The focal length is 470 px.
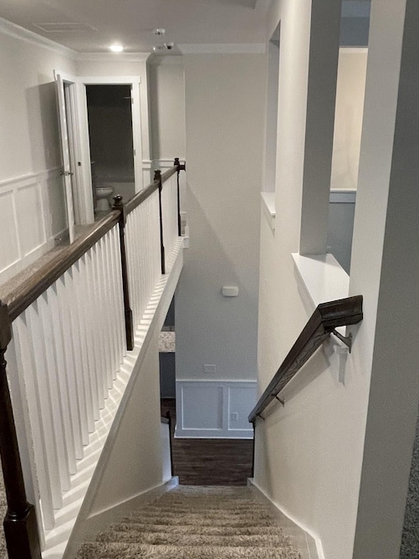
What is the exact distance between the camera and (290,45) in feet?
8.14

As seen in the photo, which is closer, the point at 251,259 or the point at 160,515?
the point at 160,515

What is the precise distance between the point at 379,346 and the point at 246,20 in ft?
12.5

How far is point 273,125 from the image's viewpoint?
395cm

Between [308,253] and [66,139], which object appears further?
[66,139]

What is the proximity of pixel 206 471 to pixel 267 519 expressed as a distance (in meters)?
3.19

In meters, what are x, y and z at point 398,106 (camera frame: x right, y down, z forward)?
(0.38, -0.35, 0.93)

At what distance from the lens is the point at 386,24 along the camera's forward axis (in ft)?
3.26

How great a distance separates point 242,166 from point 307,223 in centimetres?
348

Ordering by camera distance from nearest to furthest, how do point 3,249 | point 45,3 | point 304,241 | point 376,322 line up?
point 376,322 < point 304,241 < point 45,3 < point 3,249

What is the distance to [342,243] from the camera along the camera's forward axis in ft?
13.9

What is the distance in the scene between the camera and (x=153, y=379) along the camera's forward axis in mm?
3426

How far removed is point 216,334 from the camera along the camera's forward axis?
20.3ft

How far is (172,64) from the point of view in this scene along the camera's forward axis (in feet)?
21.8

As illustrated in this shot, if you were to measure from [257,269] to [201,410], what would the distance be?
2.13 m

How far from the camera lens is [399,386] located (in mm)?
1111

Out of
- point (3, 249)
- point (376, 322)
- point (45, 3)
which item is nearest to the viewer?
point (376, 322)

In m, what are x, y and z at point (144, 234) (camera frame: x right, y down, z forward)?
(-0.45, -0.31, 3.27)

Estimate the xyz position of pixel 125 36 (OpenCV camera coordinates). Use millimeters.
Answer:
(-880, -2535, 4859)

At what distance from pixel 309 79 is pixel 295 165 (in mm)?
467

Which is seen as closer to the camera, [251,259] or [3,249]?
[3,249]

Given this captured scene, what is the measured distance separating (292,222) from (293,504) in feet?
4.57

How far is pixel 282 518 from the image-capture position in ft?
8.21
